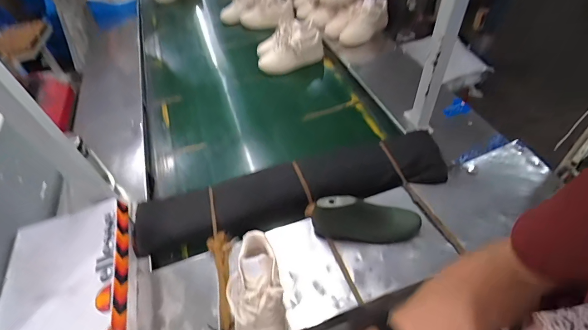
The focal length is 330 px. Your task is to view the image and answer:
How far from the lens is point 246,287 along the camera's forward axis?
2.078 feet

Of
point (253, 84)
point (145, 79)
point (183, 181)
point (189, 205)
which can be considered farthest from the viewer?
point (253, 84)

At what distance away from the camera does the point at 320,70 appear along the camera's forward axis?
127.8 centimetres

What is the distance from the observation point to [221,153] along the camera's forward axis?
115.5 cm

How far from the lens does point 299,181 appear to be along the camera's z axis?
2.836 feet

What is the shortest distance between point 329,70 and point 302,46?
13.7cm

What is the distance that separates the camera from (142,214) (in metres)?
0.895

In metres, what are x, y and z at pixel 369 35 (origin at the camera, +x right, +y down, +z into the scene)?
(0.264, -0.452, 1.163)

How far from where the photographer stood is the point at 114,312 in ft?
1.977

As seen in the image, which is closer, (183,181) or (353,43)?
(183,181)

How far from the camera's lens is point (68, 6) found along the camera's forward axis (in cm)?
181.3

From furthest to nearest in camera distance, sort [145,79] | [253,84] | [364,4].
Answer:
[253,84] > [145,79] > [364,4]

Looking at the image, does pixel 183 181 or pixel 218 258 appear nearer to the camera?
pixel 218 258

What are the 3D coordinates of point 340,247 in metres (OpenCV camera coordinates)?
(0.109, 0.192, 0.778)

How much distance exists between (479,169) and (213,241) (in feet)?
2.273

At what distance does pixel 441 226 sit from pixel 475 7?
1132 millimetres

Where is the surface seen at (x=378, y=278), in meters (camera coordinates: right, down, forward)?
(0.178, 0.240, 0.705)

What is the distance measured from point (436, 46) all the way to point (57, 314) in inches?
37.04

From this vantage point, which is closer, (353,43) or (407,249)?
(407,249)

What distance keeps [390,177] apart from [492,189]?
9.50 inches

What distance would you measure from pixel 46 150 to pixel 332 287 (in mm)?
622

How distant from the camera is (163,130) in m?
1.170

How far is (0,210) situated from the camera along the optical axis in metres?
0.719
